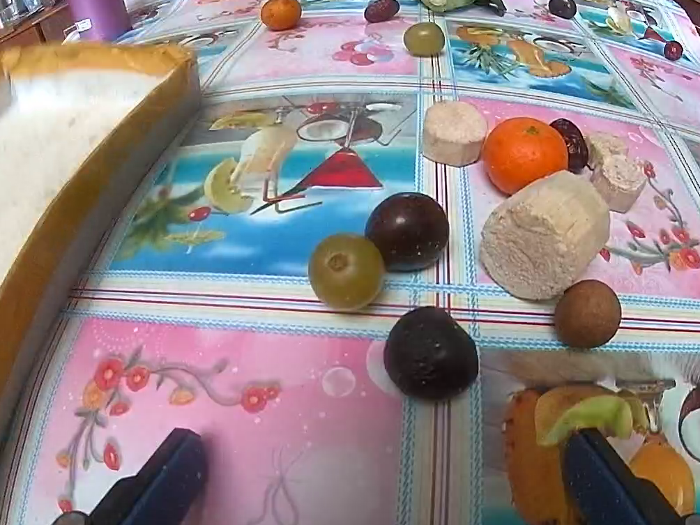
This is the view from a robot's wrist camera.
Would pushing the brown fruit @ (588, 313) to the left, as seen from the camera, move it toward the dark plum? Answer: yes
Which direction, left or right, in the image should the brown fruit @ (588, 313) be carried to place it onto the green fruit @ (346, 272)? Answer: left
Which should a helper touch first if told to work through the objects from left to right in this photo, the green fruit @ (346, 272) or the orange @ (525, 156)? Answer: the green fruit
